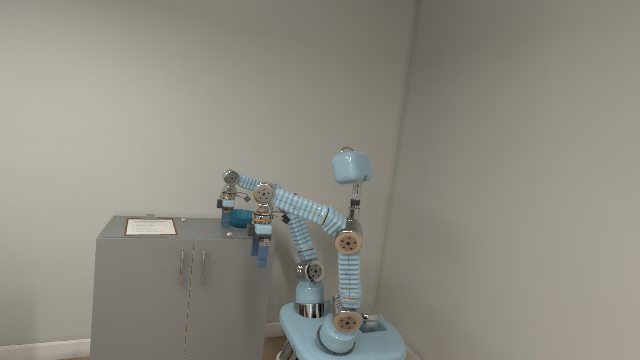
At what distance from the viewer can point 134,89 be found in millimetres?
1822

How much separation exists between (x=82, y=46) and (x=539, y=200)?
89.49 inches

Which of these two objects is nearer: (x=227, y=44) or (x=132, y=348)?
(x=132, y=348)

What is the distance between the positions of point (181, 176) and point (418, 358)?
178.8 centimetres

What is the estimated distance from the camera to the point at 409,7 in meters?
2.363

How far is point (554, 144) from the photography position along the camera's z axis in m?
1.439

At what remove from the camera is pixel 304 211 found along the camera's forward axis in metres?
1.117

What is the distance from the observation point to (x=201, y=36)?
6.255ft

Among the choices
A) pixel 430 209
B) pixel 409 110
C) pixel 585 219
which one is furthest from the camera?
pixel 409 110

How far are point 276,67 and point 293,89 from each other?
165mm

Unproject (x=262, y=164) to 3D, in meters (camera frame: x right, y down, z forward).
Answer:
(-0.357, -0.096, 2.134)

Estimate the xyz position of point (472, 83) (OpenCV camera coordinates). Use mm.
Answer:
(832, -526, 1873)

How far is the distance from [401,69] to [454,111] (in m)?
0.606

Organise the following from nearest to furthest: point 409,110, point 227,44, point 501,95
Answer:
point 501,95
point 227,44
point 409,110

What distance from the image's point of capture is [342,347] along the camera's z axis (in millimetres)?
1304

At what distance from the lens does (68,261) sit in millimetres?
1819

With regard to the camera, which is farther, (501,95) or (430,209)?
(430,209)

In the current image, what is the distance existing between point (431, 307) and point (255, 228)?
140.5cm

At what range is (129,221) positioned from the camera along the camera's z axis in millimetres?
1777

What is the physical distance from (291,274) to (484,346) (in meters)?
1.194

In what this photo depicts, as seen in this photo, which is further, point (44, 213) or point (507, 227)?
point (44, 213)

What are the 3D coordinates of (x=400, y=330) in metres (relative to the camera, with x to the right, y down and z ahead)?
(0.537, 1.004, 2.291)

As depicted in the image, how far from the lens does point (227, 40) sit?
77.13 inches
